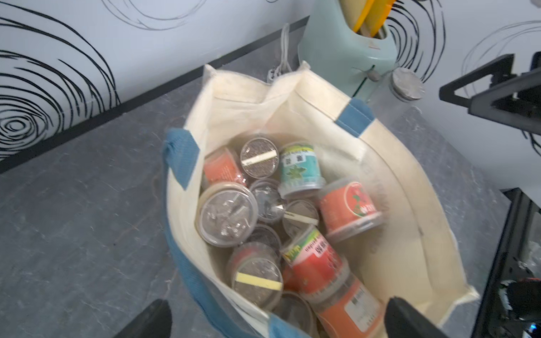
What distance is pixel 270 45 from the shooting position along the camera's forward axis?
2.000ft

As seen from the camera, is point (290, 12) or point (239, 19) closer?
point (239, 19)

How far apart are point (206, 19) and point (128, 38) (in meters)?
0.153

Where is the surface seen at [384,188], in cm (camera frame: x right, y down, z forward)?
(15.3, 2.5, 31.7)

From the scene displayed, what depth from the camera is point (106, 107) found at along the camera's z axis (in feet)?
1.484

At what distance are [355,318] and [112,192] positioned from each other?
1.238ft

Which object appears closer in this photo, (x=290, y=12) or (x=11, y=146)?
(x=11, y=146)

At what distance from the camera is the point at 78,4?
12.97 inches

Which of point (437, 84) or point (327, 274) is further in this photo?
point (437, 84)

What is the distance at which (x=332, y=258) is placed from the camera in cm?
28.0

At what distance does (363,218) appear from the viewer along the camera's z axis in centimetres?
28.7

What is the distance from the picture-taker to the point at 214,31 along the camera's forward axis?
51.9cm

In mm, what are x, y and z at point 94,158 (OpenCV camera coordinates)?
(-280, -16, 393)

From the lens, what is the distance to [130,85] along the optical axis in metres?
0.463

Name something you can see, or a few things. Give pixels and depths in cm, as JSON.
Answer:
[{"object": "mint toaster", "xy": [348, 42], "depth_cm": 41.8}]

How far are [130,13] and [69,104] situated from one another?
17.2 cm

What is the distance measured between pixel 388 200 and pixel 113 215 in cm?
39.3

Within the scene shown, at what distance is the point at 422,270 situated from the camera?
260 mm
